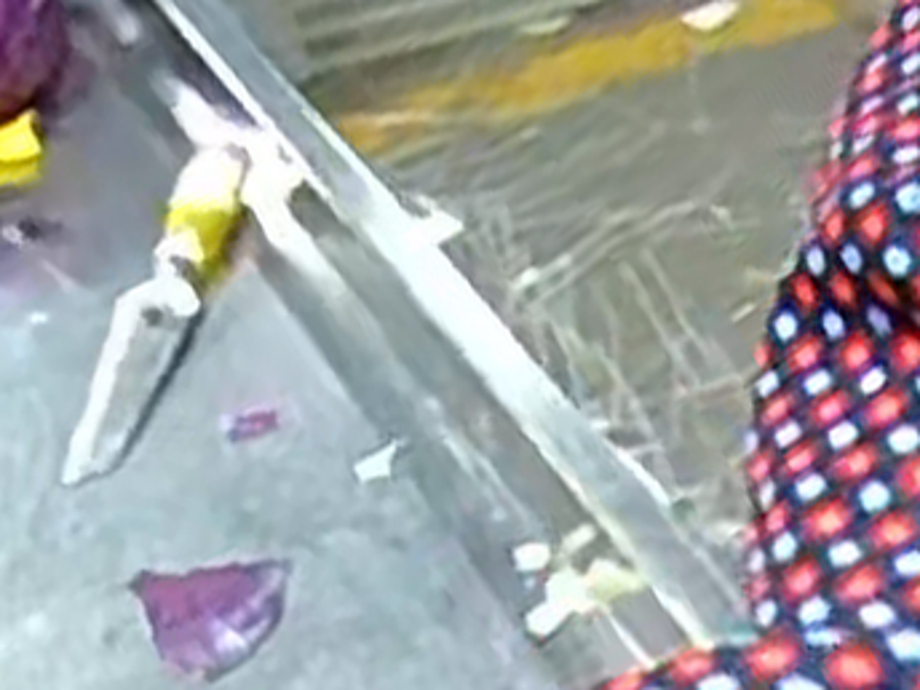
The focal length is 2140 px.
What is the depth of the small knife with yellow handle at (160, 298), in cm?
82.3
